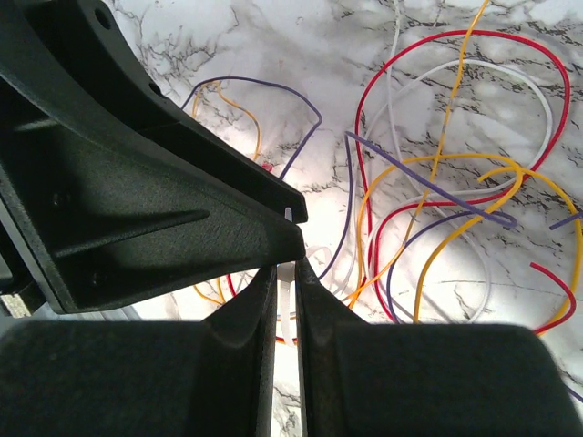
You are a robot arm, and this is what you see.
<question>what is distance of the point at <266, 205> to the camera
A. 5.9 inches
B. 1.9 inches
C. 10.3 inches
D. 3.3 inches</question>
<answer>A</answer>
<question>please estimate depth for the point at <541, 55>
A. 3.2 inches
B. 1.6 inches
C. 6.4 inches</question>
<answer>C</answer>
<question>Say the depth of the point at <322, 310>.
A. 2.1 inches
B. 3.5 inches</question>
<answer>B</answer>
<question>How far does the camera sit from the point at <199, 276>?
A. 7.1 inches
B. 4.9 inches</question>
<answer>B</answer>
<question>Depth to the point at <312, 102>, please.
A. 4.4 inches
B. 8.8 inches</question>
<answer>B</answer>
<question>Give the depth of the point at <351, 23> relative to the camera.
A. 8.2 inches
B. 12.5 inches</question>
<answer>A</answer>
